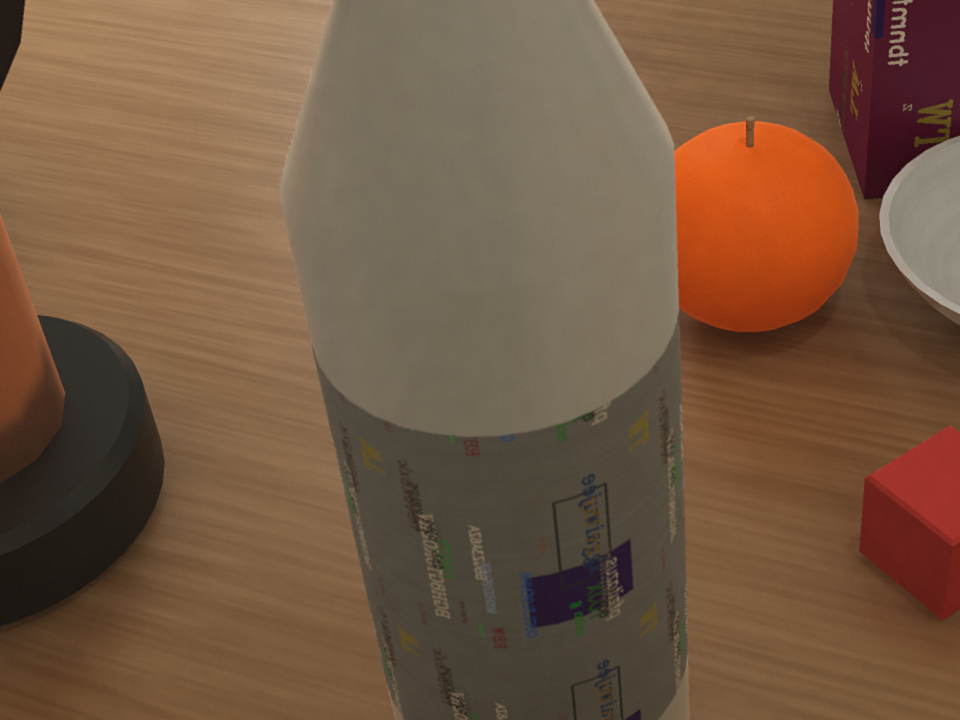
I wonder if the block at (918,521) is further away from the camera than the spot at pixel (309,272).
yep

Estimate how far the block at (918,521) lies from the spot at pixel (309,272) in the physical scene. No need to be exact.
21cm

Tell which is farther away: the spot at pixel (861,483) or the spot at pixel (587,588).
the spot at pixel (861,483)

Give the depth of the spot at pixel (605,462) relative to the camera. No need to be exact.
33cm

camera to the spot at pixel (41,196) distance pls
No need to be exact.
66cm

Tell me how far into the scene the spot at pixel (501,697) sits, measured from the camera. No need to be exact.
37cm

What's the distance from my viewpoint to the spot at pixel (915,140)? No need to be exact.
59cm

Please estimate how far the spot at pixel (587,588) lies from the spot at pixel (915,140). No need to be exact.
30cm

